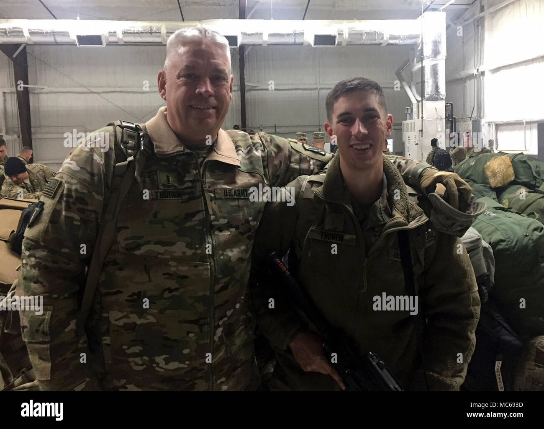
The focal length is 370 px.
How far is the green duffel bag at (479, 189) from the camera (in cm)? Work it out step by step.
Edge pixels: (464, 179), (498, 200)
True size ≈ 35.7 cm
Size in pixels = √((498 - 464)² + (200 - 179)²) = 40 px
Distance = focal length × true size / size in pixels = 370 × 35.7 / 40 = 330.2 cm
